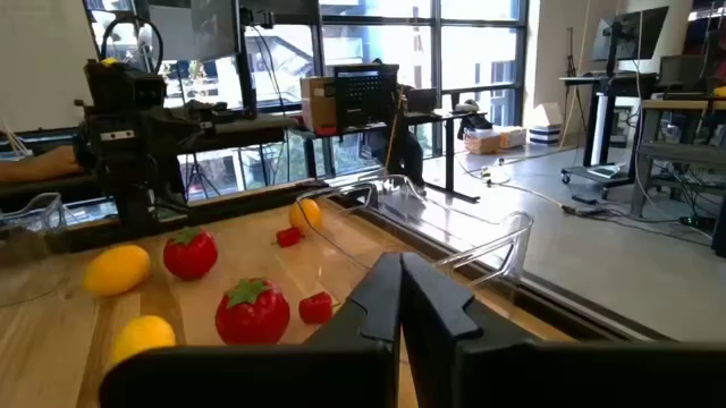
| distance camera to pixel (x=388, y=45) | 14 ft. |
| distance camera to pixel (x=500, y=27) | 17 ft. |
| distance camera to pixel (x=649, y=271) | 7 ft. |
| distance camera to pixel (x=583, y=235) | 8 ft. |
